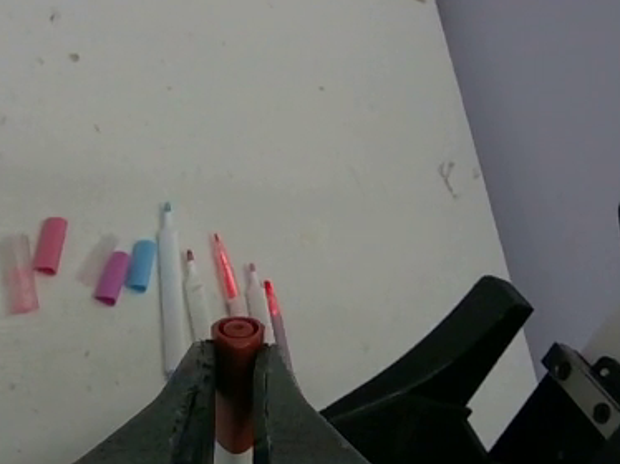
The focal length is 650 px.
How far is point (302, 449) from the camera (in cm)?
8.7
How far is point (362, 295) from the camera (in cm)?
54.0
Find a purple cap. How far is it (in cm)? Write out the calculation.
Position in the image: (113, 275)
Edge pixels: (103, 303), (122, 253)
Size in the image = sqrt((122 - 103)^2 + (303 - 253)^2) = 53 px
True size: about 3.2 cm
Distance = focal length * true size / size in the image = 650 * 3.2 / 53 = 39.2 cm
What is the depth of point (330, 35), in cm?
61.5
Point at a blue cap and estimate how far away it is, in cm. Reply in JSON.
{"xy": [143, 259], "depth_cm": 38.4}
